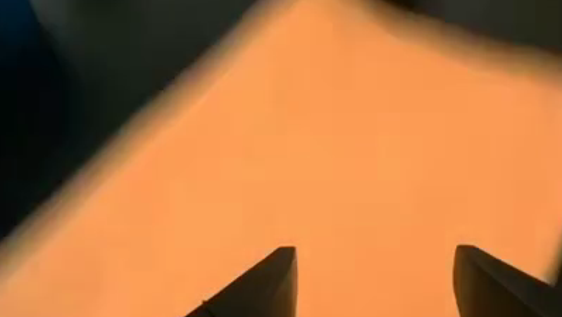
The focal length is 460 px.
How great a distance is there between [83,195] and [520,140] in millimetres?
207

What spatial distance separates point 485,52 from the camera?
0.806 ft

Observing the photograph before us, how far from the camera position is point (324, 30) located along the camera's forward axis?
0.268 metres

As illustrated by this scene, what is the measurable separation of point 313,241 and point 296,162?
42mm

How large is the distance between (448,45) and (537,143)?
0.251ft

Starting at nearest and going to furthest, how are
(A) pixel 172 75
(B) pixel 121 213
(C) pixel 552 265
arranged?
1. (C) pixel 552 265
2. (B) pixel 121 213
3. (A) pixel 172 75

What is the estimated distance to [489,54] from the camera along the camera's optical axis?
0.245m

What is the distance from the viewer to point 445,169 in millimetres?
204

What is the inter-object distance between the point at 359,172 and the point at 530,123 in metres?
0.091

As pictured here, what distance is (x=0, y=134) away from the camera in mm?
245

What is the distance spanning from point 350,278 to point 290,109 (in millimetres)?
95

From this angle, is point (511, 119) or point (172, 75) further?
point (172, 75)

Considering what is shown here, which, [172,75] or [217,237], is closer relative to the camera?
[217,237]

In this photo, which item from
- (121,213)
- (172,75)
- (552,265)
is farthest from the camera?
(172,75)

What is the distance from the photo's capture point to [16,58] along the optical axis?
278 mm

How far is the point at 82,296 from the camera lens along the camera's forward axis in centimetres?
18.8

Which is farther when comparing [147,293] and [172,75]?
[172,75]

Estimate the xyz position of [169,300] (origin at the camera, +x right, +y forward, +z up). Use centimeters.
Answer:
(-4.4, 18.3, -5.7)

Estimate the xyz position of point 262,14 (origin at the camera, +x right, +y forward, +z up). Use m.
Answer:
(-0.010, 0.281, 0.085)

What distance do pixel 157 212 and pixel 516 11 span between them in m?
0.231

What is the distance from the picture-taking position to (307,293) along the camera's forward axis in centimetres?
17.8

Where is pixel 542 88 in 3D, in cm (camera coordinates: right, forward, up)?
(13.8, 22.7, 3.7)

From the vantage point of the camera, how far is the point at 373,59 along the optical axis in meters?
0.251
